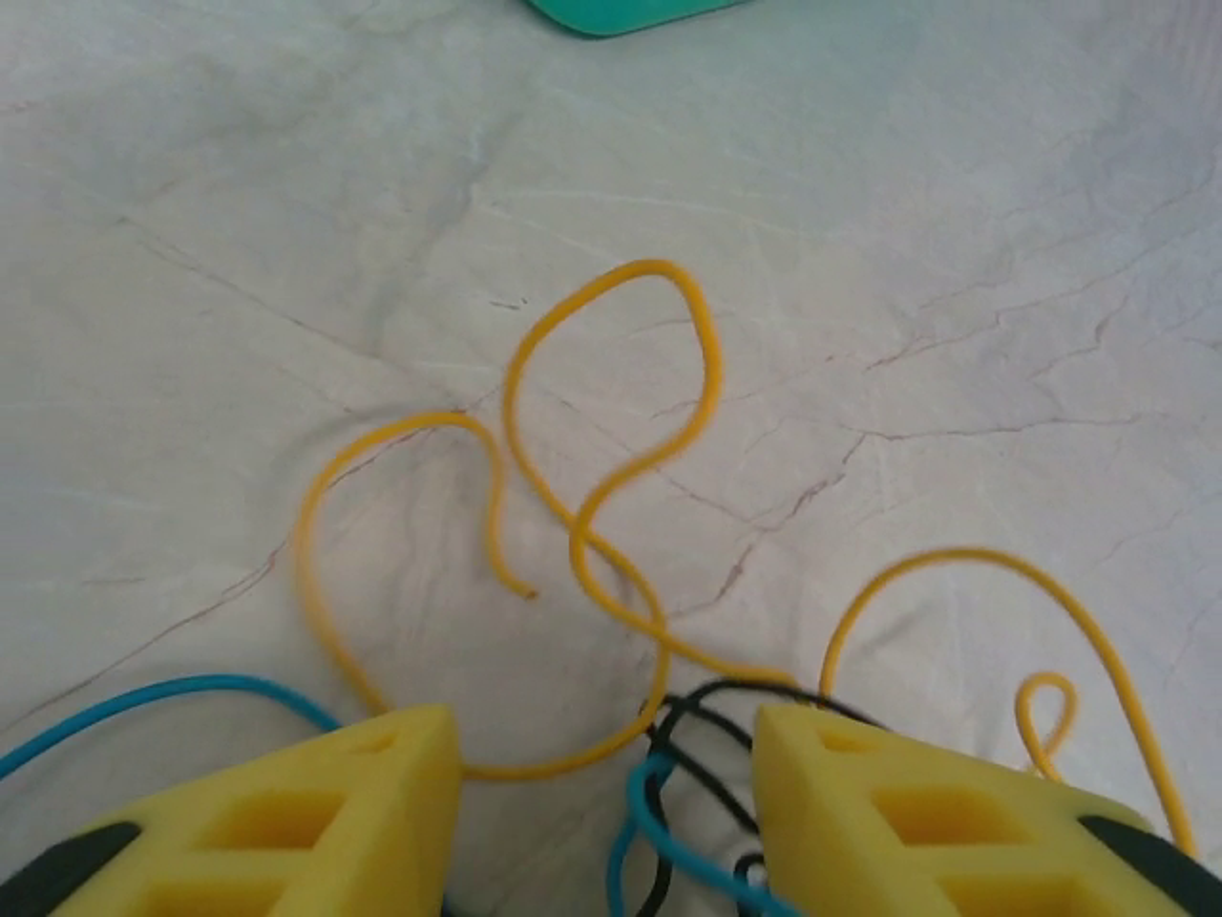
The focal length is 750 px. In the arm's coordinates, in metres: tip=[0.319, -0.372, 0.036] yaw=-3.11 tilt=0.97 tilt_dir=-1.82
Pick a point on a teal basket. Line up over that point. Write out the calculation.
Teal basket: at (600, 27)
Going straight down, the gripper lands at: (562, 756)
Gap right in the picture ≈ 0.002 m
Gap up in the picture ≈ 0.143 m
Picture right, in the arm's axes = (cos(yaw), sin(yaw)) = (cos(-3.11), sin(-3.11)) = (-1.000, -0.032)
Picture up, in the arm's axes = (-sin(yaw), cos(yaw)) = (0.032, -1.000)
Move = gap right · picture right + gap up · picture up = 0.002 · (-1.000, -0.032) + 0.143 · (0.032, -1.000) = (0.003, -0.143) m
Target = tip + move = (0.319, -0.372) + (0.003, -0.143) = (0.322, -0.515) m
Distance to move = √(0.003² + (-0.143)²) = 0.143 m
Lined up to begin with (within 0.02 m)? 0.143 ≥ 0.02, so no
